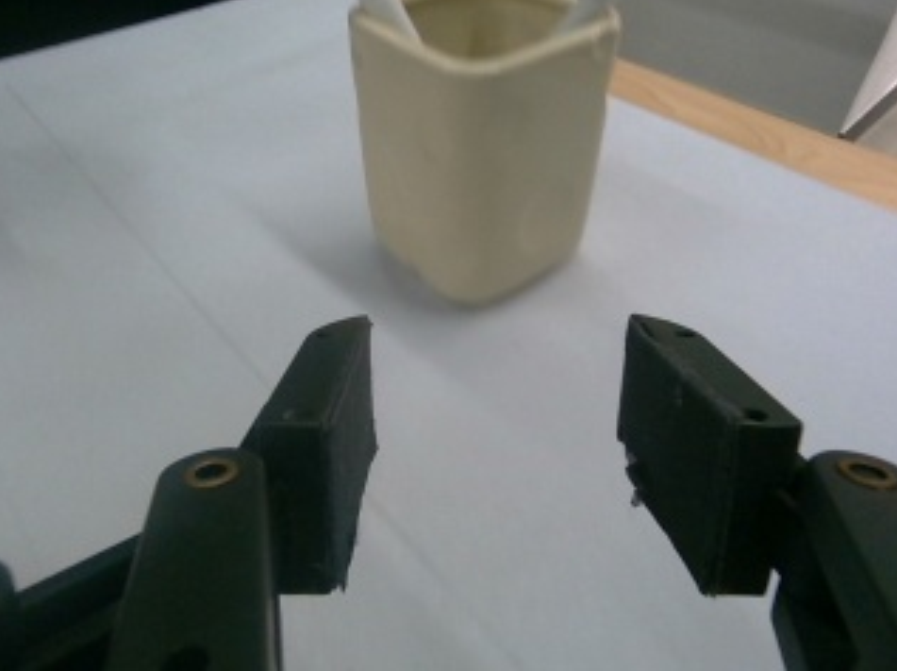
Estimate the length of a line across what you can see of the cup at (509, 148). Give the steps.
Real size ≈ 9.4 cm
Edges: (363, 148), (598, 148)
Size in the image = 598 - 363 = 235 px
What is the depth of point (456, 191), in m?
0.219
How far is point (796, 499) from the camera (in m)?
0.070
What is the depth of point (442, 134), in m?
0.207
